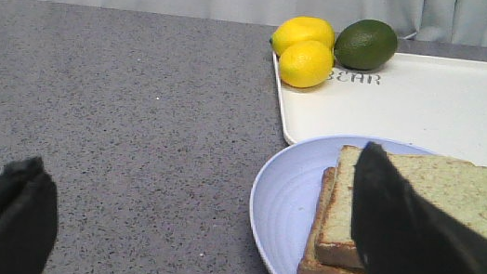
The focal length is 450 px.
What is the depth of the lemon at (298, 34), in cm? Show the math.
Real size ≈ 8.2 cm
Edge pixels: (270, 38), (333, 30)
Size in pixels = sqrt((333 - 270)^2 + (38 - 30)^2) = 64 px
Distance = focal length * real size / size in pixels = 450 * 8.2 / 64 = 57.7 cm
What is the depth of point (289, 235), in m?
0.348
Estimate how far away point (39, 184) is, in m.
0.091
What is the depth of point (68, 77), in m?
0.543
